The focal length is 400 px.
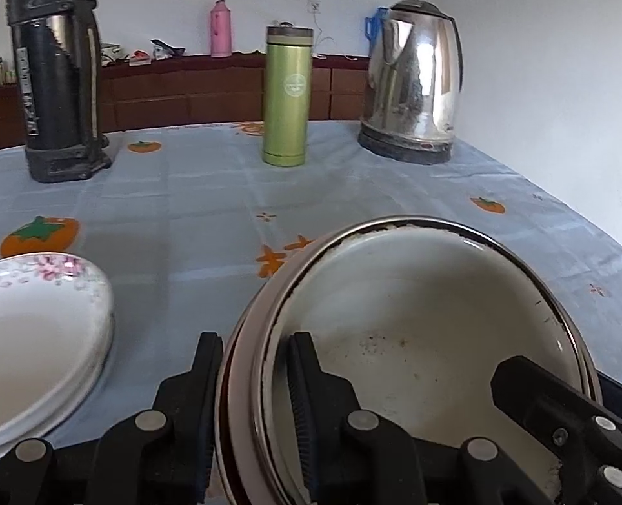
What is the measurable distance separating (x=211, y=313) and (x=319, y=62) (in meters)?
2.182

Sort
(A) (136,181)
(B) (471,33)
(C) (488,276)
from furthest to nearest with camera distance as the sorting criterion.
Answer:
(B) (471,33)
(A) (136,181)
(C) (488,276)

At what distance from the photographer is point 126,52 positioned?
79.53 inches

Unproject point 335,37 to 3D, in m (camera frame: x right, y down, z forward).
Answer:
(0.203, -1.421, 2.365)

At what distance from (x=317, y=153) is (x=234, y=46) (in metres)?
2.067

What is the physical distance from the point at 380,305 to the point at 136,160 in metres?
0.485

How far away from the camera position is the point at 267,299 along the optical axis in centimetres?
10.2

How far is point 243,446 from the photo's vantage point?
0.076 meters

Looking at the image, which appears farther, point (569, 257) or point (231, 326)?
point (569, 257)

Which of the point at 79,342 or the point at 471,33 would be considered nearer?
the point at 79,342

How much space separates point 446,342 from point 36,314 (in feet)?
0.833

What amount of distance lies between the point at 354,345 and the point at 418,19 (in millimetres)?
537

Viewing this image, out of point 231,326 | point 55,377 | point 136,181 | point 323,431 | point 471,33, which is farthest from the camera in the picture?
point 471,33

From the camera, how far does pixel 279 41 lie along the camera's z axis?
440mm

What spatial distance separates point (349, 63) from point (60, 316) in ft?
7.632

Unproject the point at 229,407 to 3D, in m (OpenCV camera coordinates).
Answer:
(-0.017, 0.034, 0.081)

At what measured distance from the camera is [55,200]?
1.308ft

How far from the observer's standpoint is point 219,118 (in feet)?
6.883

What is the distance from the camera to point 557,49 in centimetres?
142.8

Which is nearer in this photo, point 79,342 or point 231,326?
point 79,342

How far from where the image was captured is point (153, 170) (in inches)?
18.99

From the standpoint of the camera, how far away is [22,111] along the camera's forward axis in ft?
1.264

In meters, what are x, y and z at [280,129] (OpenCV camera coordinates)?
(-0.036, -0.159, 0.498)
